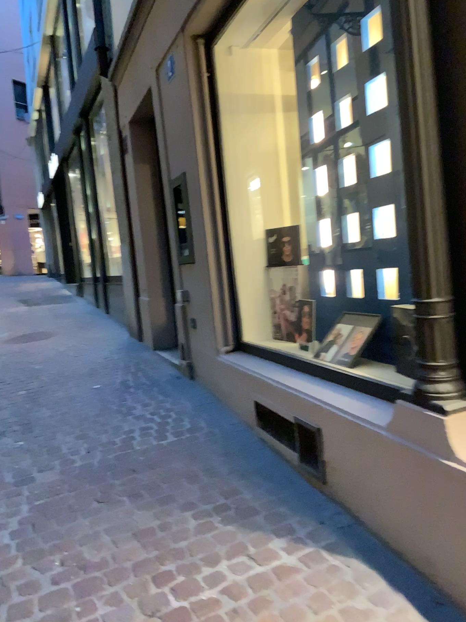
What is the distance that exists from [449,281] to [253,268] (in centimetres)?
209

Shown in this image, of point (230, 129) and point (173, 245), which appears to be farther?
point (173, 245)

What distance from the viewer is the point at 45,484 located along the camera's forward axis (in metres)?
2.76

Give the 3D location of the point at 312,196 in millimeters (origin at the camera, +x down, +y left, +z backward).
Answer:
(-644, -449, -3090)

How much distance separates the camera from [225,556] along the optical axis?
6.60ft

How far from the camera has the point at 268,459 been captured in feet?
9.18

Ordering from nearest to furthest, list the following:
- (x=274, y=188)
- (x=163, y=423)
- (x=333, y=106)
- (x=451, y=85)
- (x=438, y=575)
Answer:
(x=451, y=85)
(x=438, y=575)
(x=333, y=106)
(x=163, y=423)
(x=274, y=188)

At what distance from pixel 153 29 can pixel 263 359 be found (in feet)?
9.15

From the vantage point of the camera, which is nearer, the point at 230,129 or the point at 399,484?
the point at 399,484

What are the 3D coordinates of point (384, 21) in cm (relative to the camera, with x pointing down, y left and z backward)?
(-124, -65, -234)

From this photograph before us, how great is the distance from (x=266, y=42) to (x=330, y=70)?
0.93 metres

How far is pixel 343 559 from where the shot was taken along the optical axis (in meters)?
1.92

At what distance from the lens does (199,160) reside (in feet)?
12.0

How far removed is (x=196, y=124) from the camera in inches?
142

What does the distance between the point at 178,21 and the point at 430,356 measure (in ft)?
9.77

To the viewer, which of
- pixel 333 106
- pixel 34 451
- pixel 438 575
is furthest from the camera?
pixel 34 451

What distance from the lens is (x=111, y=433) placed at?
3.36 m

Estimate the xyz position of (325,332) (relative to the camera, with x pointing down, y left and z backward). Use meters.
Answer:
(0.13, -0.54, -3.23)

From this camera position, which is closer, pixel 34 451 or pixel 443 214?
pixel 443 214

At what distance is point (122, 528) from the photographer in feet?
7.48

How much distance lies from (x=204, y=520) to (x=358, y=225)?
1557 mm

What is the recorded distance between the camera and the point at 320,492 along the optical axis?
2.39m

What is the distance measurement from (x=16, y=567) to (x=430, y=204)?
197 centimetres
